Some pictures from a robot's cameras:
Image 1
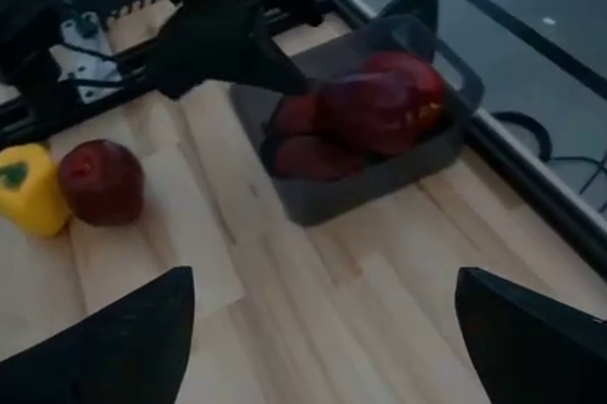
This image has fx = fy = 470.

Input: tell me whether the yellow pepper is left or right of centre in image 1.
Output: left
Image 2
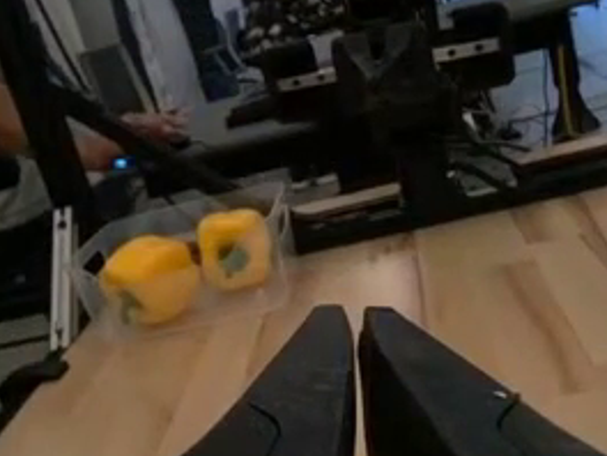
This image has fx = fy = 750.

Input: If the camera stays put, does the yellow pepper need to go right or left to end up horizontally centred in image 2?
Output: right
